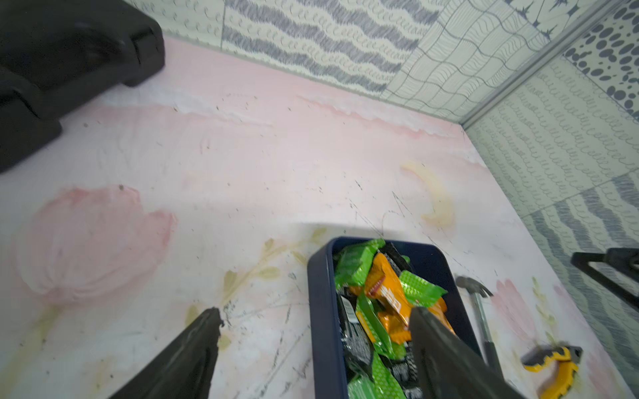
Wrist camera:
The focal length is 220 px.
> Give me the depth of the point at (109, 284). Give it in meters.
0.198 m
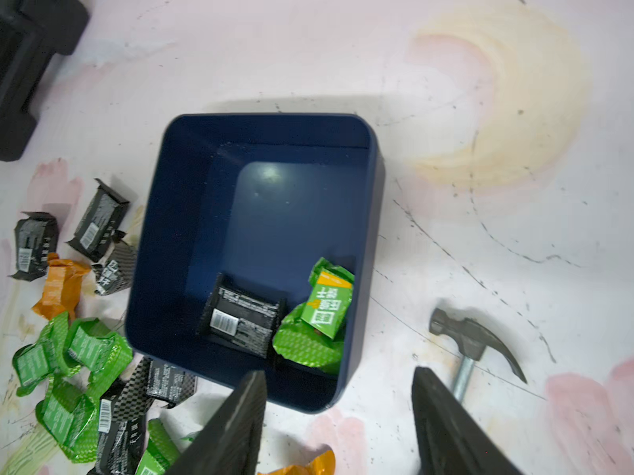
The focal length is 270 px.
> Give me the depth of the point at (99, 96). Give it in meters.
0.369 m
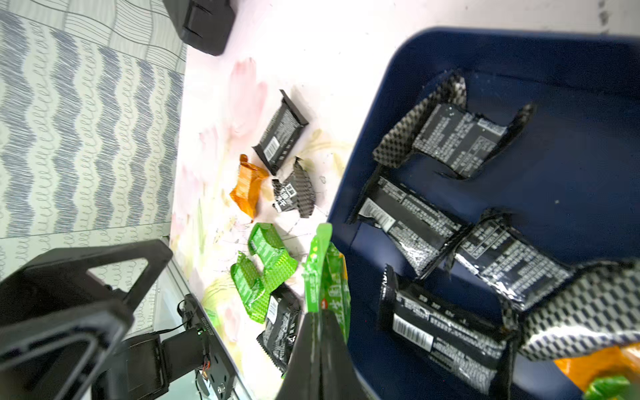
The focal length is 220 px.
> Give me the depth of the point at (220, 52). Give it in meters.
0.360 m
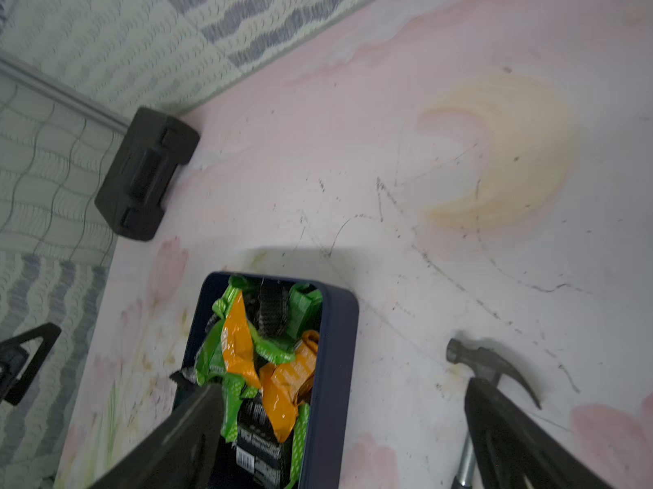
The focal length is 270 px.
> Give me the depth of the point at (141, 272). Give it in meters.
0.565 m
